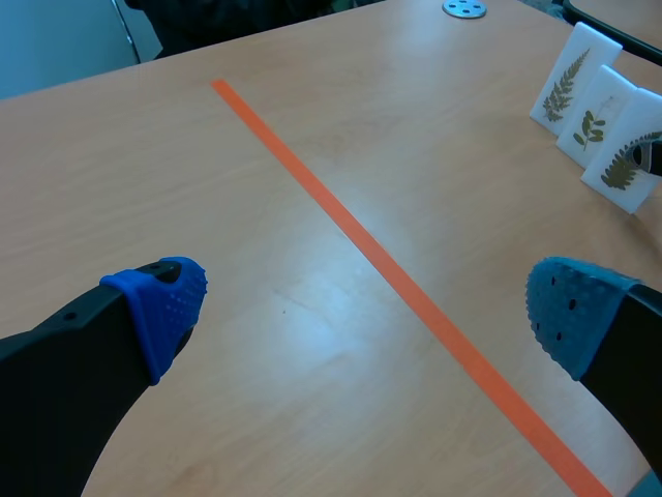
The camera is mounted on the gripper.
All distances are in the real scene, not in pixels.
- How long would a straight line from the spot at [36, 20] to the spot at [98, 57] be?
- 132 mm
- ok so the spot at [55, 424] and the spot at [458, 246], which one is further away from the camera in this shot
- The spot at [458, 246]
- Please tell me the depth of the spot at [185, 177] as seen from the camera.
- 416 mm
- Can you tell me whether the spot at [384, 390] or the spot at [36, 20] is closer to the camera?
- The spot at [384, 390]
- How far into the scene is the spot at [398, 311], counting from the camera?
- 333 mm
- Q: distance between the spot at [55, 424] and the spot at [398, 311]?
- 283 mm
- how far away is the spot at [98, 57] from the camera in this shot
- 979 mm
